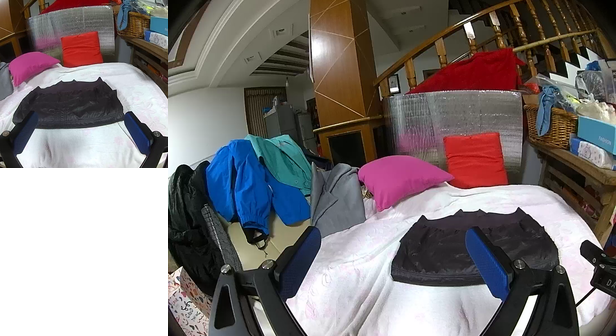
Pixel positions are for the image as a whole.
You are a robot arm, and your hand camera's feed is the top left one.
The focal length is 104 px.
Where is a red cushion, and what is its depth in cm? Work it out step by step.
Position in the image: (81, 49)
Endpoints: (62, 53), (100, 46)
Size in the image = sqrt((100 - 62)^2 + (53 - 46)^2) = 39 px
Physical size: about 40.9 cm
Depth = focal length * physical size / size in the image = 104 * 40.9 / 39 = 109.1 cm
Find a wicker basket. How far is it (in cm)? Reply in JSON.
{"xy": [134, 24], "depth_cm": 65.3}
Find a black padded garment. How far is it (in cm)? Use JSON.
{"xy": [70, 105], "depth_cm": 45.4}
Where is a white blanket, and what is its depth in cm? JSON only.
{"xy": [86, 144], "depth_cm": 34.2}
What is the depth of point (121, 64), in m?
0.91
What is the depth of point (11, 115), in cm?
49.3
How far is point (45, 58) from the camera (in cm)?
79.2
